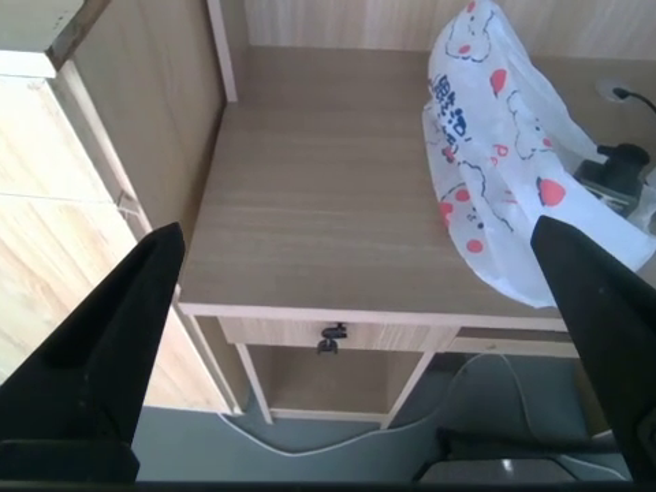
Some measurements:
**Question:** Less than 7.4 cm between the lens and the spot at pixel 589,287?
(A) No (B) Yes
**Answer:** (A) No

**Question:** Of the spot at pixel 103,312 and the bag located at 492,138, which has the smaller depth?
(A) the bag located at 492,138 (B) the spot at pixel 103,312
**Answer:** (B) the spot at pixel 103,312

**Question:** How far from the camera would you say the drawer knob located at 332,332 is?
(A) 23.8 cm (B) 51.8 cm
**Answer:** (B) 51.8 cm

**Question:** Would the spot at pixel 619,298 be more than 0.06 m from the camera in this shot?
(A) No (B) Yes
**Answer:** (B) Yes

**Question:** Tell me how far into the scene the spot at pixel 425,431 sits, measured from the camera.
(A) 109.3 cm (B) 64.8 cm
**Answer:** (A) 109.3 cm

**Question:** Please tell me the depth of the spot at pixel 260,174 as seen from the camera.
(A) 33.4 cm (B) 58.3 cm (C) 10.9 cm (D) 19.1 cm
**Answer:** (B) 58.3 cm

